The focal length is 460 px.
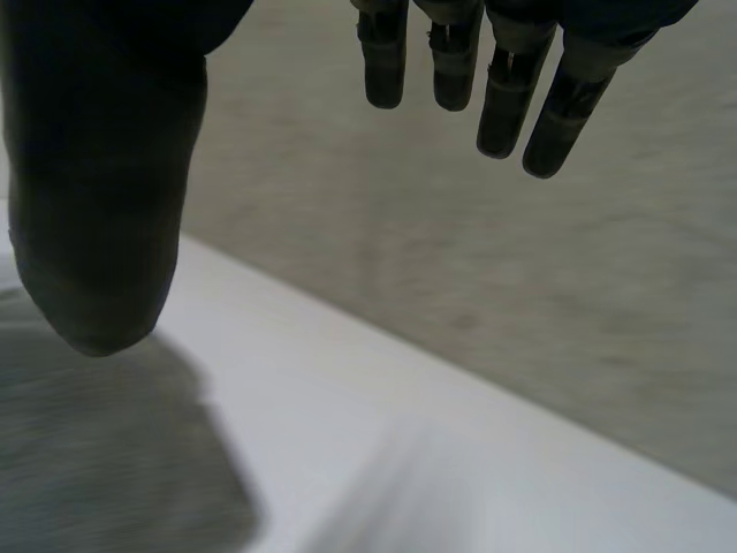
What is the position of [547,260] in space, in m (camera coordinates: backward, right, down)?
(-0.623, 0.252, -0.016)

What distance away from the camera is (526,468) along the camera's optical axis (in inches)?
20.35

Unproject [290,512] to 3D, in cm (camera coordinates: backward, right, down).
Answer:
(-36.9, -6.0, 19.6)

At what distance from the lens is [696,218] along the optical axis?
21.59 inches

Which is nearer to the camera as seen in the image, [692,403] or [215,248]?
[692,403]

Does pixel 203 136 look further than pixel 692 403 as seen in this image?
Yes

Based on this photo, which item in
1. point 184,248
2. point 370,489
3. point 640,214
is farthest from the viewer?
point 184,248

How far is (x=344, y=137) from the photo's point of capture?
707 millimetres

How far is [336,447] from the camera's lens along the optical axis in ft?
1.488

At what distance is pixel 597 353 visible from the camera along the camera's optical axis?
617 mm

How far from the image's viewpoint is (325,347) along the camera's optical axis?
0.634 metres

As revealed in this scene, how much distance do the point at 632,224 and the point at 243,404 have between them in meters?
0.520

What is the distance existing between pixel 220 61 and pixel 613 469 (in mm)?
852

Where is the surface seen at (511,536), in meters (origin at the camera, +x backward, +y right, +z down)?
(-0.414, 0.136, 0.242)

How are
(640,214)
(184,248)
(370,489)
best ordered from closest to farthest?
1. (370,489)
2. (640,214)
3. (184,248)

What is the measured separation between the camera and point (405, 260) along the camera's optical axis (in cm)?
70.2

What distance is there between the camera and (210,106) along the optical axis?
0.795 meters

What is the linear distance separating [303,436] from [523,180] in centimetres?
43.4

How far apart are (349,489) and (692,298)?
18.93 inches

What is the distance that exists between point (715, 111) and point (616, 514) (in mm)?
473

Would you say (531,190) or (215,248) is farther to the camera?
(215,248)

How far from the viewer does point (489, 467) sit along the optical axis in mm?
498

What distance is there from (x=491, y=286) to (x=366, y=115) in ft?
1.037
